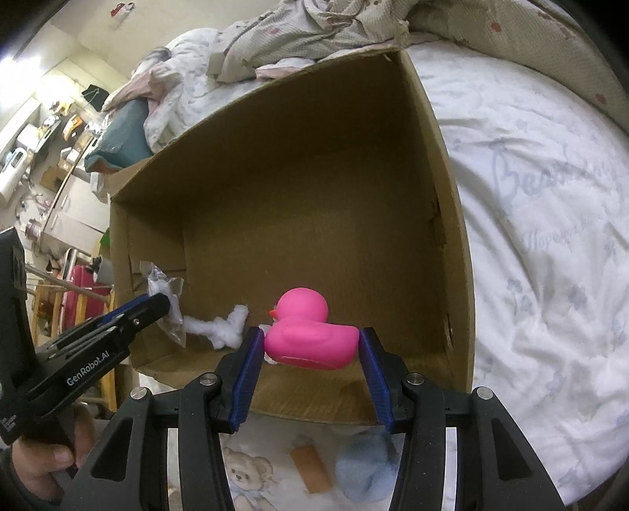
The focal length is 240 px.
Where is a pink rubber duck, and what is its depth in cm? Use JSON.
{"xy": [300, 339], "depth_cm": 10.1}
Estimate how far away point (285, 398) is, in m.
0.138
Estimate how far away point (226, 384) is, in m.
0.074
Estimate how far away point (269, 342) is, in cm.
10.6
